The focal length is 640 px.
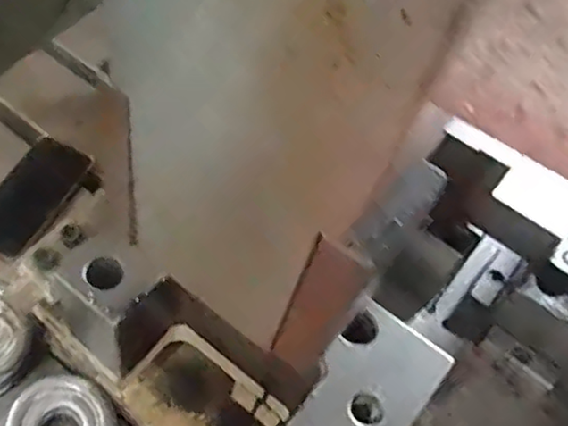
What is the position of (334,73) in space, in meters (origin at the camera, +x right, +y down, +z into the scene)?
(0.011, -0.032, 0.155)

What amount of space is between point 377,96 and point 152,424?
0.48 meters

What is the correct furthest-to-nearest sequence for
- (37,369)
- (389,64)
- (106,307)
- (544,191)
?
(37,369)
(544,191)
(106,307)
(389,64)

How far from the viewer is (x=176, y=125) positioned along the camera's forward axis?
0.752 ft

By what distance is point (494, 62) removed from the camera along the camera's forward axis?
12.9 cm

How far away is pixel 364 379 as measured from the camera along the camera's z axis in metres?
0.41

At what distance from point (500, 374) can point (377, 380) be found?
17.0cm

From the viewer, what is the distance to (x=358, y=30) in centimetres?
14.4

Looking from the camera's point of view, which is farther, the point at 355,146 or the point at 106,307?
the point at 106,307

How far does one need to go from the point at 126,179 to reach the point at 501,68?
167 millimetres

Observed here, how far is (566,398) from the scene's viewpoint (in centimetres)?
53.4

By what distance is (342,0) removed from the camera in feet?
0.47

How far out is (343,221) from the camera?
0.599 ft

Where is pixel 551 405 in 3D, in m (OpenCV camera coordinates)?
(0.204, 0.151, 0.531)

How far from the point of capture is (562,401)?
53.3 cm

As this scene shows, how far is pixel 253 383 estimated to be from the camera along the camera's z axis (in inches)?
20.83

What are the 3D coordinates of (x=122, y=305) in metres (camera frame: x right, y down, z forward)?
(-0.106, 0.061, 0.410)

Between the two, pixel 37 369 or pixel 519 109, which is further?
pixel 37 369

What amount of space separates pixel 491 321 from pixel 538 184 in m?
0.12

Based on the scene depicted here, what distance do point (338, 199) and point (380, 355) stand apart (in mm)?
273

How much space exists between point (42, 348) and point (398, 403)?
355 mm

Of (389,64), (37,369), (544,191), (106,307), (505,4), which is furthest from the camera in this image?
(37,369)
